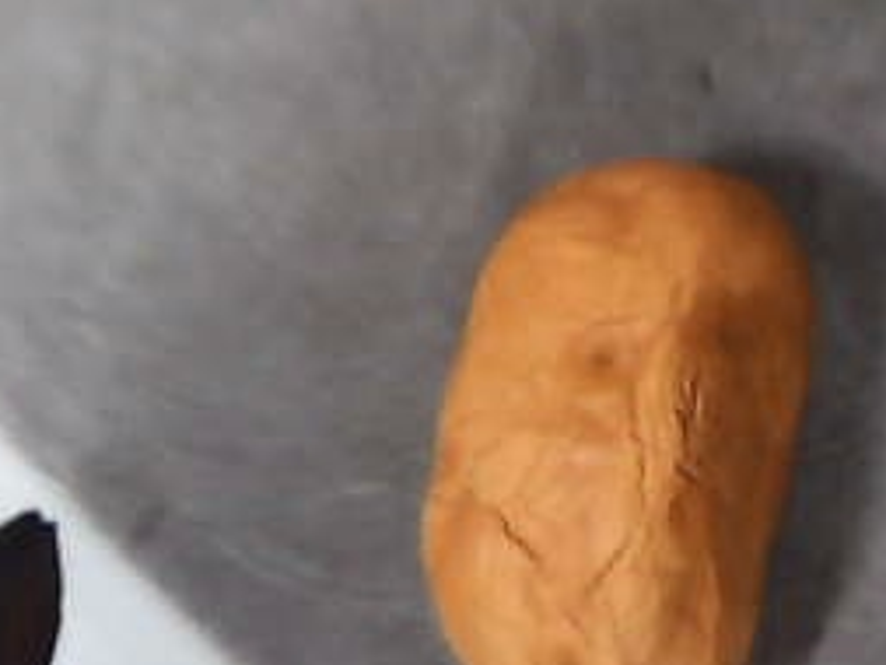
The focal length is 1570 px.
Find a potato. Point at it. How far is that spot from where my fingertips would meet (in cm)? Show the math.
Where the fingertips would meet: pixel (569, 558), depth ≈ 12.3 cm
Potato: pixel (621, 449), depth ≈ 23.2 cm
Forward = object depth - fingertip depth = 23.2 - 12.3 = 10.9 cm
Right of the fingertips ≈ 0.8 cm
Down from the fingertips ≈ 1.0 cm
Straight-line distance = √(forward² + right² + down²) = √(10.9² + 0.8² + 1.0²) = 11.0 cm
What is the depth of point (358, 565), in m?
0.30
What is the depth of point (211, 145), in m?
0.33
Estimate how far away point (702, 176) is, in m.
0.25
